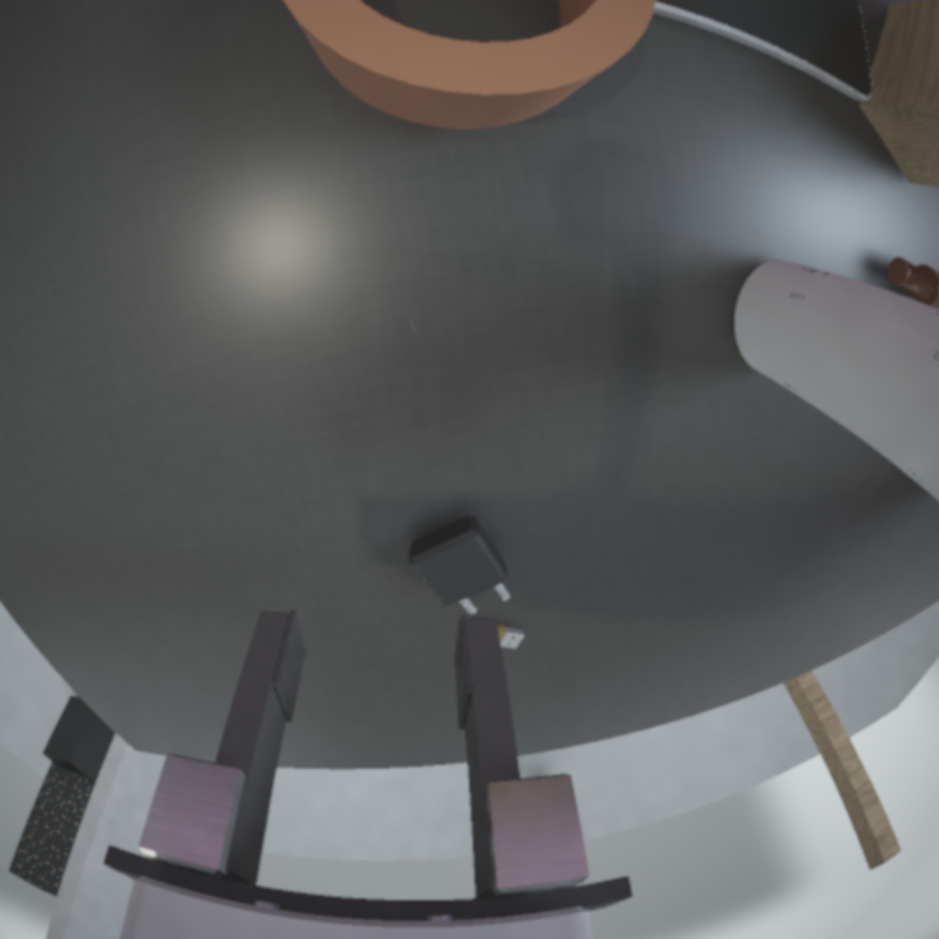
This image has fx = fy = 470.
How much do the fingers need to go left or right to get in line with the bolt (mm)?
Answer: 256 right
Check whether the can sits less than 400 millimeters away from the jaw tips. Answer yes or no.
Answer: Yes.
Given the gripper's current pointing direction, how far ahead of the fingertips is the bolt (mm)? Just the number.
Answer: 60
